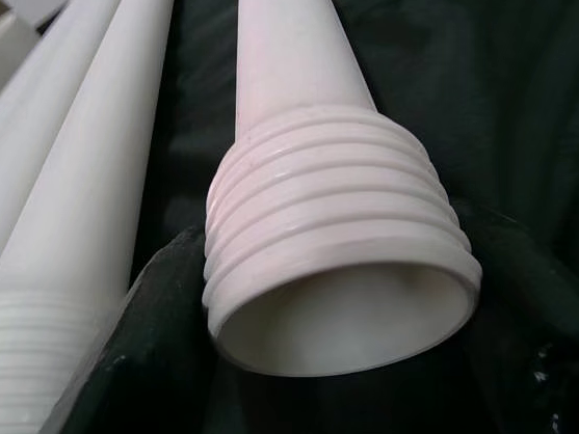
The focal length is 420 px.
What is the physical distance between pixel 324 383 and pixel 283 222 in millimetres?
42

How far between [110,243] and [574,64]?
0.14 meters

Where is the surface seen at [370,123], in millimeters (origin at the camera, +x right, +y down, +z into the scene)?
(14, -16, 72)

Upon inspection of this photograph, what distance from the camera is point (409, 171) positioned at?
68 mm

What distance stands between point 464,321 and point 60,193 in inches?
4.60

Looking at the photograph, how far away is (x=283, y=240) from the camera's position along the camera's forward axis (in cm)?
5.8

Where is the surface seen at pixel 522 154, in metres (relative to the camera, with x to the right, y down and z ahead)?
(0.061, -0.016, 0.109)

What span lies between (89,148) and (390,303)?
0.11 meters

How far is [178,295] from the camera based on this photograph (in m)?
0.07

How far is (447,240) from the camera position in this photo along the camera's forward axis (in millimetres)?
61

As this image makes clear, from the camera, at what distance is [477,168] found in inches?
4.32

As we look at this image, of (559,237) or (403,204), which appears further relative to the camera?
(559,237)

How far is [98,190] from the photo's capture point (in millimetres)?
130

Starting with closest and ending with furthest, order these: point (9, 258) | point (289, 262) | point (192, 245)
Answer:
point (289, 262)
point (192, 245)
point (9, 258)

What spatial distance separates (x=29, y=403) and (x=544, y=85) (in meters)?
0.15

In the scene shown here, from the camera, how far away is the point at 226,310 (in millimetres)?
61

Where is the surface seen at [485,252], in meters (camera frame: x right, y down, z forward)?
(0.031, 0.006, 0.067)

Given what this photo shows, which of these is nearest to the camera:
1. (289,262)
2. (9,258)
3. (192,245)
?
(289,262)

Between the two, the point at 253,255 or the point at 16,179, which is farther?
the point at 16,179

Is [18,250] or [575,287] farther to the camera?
[18,250]

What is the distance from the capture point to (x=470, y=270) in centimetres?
6.2

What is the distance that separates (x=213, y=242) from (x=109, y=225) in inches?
2.61

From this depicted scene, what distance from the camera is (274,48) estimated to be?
0.369 feet
